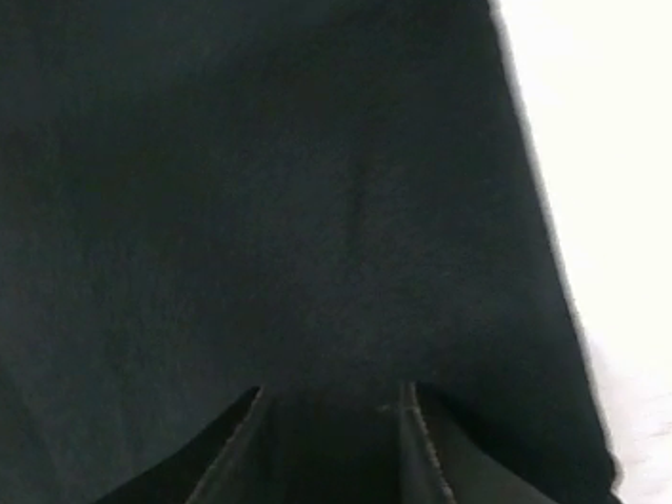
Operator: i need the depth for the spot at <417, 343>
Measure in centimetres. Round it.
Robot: Roughly 17 cm.
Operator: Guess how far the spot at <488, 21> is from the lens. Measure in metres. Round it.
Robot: Roughly 0.17 m.
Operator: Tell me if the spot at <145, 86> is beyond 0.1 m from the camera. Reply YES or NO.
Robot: YES.
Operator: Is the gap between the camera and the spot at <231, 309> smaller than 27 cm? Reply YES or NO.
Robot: YES.
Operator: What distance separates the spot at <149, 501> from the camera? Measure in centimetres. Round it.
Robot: Roughly 9 cm.
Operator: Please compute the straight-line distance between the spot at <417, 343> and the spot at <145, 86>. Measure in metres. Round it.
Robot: Roughly 0.10 m.
